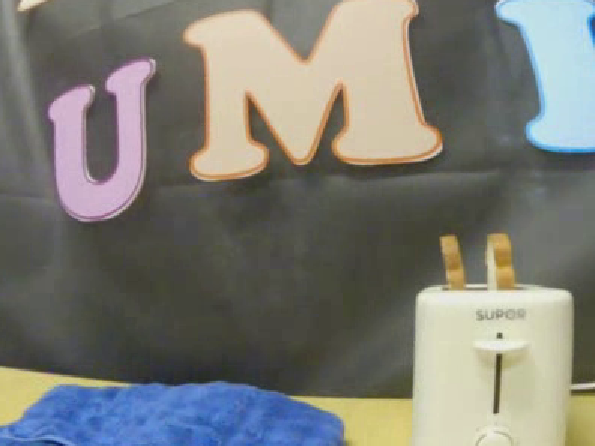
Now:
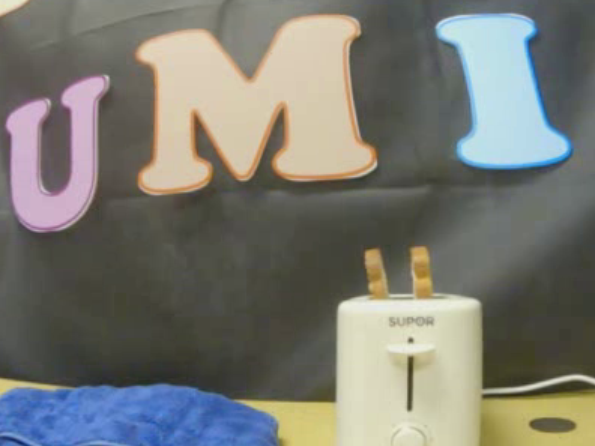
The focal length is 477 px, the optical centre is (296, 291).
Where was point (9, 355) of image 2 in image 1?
[56, 349]
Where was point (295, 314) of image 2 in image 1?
[358, 306]
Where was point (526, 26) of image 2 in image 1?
[587, 6]
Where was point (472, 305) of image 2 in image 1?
[562, 297]
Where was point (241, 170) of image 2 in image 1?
[299, 154]
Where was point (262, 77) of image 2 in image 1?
[317, 57]
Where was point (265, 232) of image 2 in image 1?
[325, 219]
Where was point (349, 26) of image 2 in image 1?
[405, 5]
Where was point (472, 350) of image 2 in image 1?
[563, 346]
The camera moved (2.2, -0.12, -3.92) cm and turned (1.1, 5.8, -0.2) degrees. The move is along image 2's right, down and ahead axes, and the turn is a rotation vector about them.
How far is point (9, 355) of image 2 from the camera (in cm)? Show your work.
Same point in image 1: (56, 349)
Lens distortion: too large to triangulate
Depth ≈ 82.2 cm
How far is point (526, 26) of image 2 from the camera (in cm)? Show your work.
Same point in image 1: (587, 6)
Lens distortion: too large to triangulate
Depth ≈ 59.9 cm
